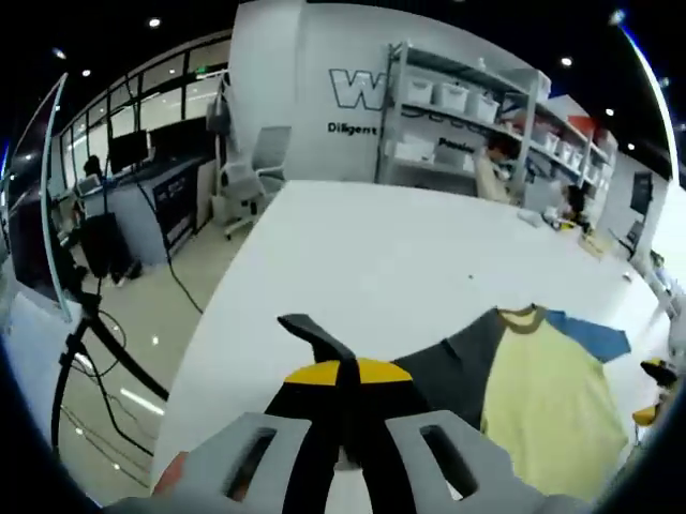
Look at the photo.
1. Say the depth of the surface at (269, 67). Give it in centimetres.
151.5
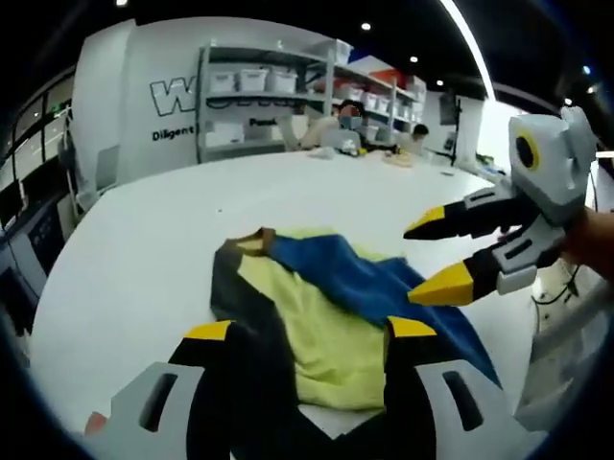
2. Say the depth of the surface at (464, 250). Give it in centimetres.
32.3
